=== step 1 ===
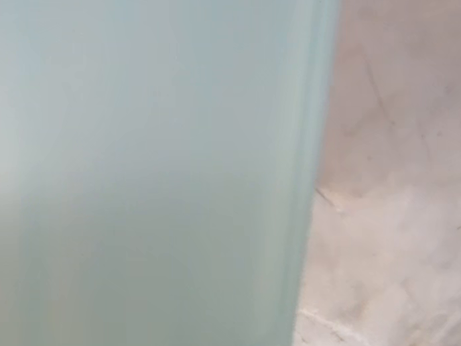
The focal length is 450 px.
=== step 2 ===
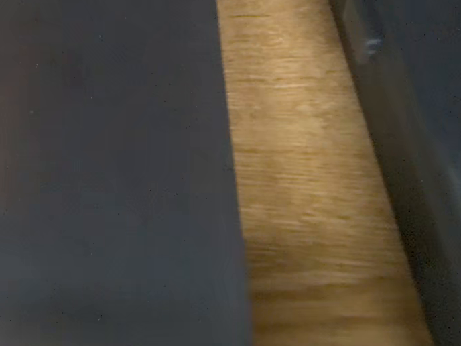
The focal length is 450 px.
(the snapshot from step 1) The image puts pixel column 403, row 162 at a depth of 229 mm.
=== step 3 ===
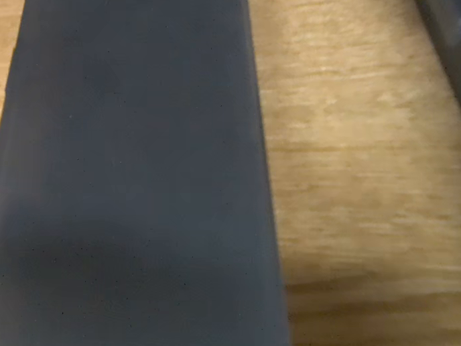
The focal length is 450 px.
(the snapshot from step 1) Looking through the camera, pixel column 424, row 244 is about 236 mm away.
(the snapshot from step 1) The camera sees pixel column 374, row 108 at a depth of 222 mm.
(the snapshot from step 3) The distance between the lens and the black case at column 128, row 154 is 117 mm.
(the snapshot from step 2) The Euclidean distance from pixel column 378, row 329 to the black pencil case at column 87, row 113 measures 80 mm.
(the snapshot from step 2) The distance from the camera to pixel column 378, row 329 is 120 mm.
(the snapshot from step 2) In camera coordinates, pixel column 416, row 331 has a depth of 122 mm.
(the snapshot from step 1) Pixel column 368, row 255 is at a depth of 228 mm.
